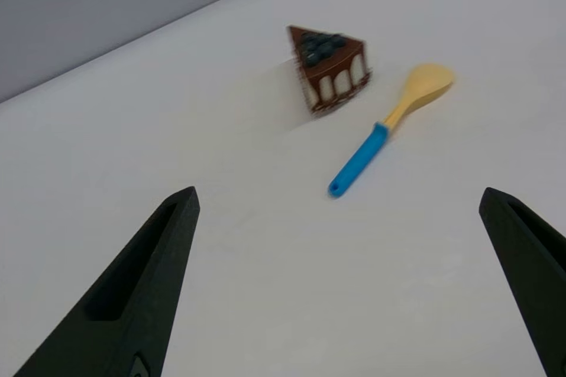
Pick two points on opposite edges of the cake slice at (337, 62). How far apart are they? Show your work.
True span: about 6.7 cm
Edges: (298, 71), (365, 56)
Span in the image = sqrt((365 - 298)^2 + (71 - 56)^2) = 69 px
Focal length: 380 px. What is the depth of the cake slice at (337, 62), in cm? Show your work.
Depth = focal length * true span / span in the image = 380 * 6.7 / 69 = 36.9 cm
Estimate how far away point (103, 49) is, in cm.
49.8
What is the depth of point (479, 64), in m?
0.37
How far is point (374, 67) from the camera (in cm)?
39.7
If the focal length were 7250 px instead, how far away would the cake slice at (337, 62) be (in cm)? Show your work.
Depth = focal length * true span / span in the image = 7250 * 6.7 / 69 = 704.0 cm
